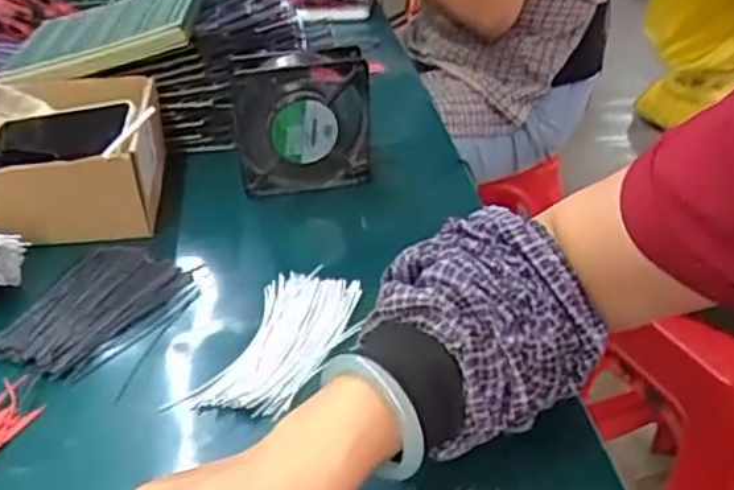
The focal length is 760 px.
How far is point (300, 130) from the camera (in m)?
0.690
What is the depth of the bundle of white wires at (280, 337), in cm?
54.1
